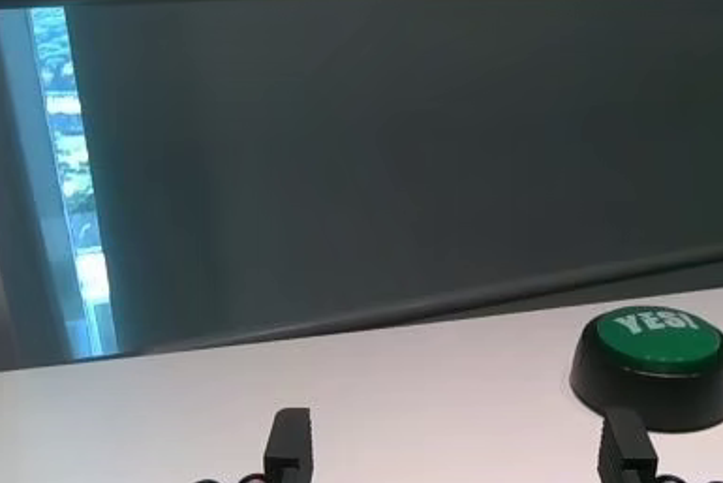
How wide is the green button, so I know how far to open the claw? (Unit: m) about 0.061 m
